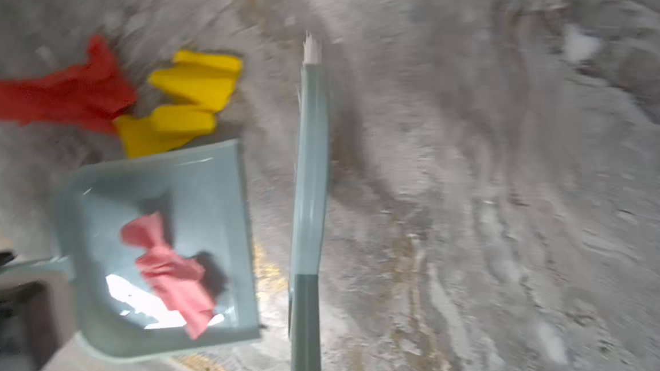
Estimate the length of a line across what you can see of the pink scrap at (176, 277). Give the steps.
True span ≈ 8.3 cm
Endpoints: (131, 221), (210, 319)
Span in the image = √((210 − 131)² + (319 − 221)²) = 126 px
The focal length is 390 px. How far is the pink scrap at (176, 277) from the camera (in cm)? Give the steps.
Depth = focal length × true span ÷ span in the image = 390 × 8.3 ÷ 126 = 25.7 cm
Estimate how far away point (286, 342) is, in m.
0.276
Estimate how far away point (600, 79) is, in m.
0.230
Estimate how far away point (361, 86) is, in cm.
24.1
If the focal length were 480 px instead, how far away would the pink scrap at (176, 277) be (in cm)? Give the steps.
Depth = focal length × true span ÷ span in the image = 480 × 8.3 ÷ 126 = 31.6 cm
